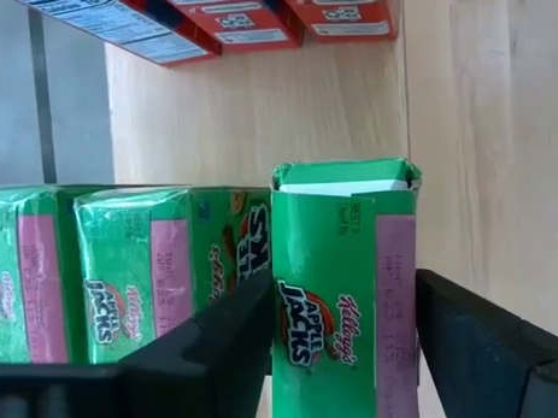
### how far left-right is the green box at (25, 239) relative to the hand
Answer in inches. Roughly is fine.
left by 4

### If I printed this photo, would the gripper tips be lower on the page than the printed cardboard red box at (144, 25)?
Yes.

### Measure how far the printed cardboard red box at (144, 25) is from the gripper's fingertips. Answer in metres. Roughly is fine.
0.16

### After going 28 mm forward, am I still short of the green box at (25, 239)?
No.

